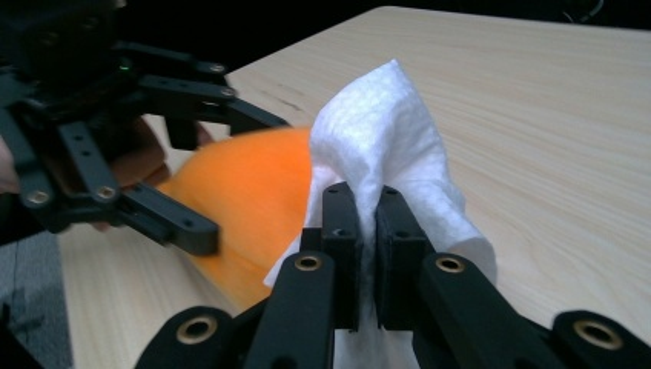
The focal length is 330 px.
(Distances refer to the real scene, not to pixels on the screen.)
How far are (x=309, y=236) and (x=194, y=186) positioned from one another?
78 millimetres

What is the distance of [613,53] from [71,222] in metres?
0.487

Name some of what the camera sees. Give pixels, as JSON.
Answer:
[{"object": "crumpled white tissue", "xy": [384, 131]}]

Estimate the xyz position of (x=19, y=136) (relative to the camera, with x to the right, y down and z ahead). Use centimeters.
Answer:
(-12.9, -2.0, 14.0)

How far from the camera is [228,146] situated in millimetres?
148

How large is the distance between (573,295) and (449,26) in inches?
17.34

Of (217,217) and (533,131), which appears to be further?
(533,131)

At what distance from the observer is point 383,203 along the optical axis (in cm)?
8.9

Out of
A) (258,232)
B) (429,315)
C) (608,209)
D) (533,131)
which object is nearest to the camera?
(429,315)

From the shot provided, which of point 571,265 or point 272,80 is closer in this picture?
point 571,265

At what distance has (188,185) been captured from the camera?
146 millimetres

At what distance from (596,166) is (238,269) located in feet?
0.843

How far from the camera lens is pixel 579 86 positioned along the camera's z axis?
315 millimetres

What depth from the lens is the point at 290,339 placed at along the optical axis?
48 mm

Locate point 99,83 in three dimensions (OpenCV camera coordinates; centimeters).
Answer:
(-11.5, -5.1, 16.8)

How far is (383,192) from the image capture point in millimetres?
95

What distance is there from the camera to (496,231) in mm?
212

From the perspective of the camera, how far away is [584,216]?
0.683 feet
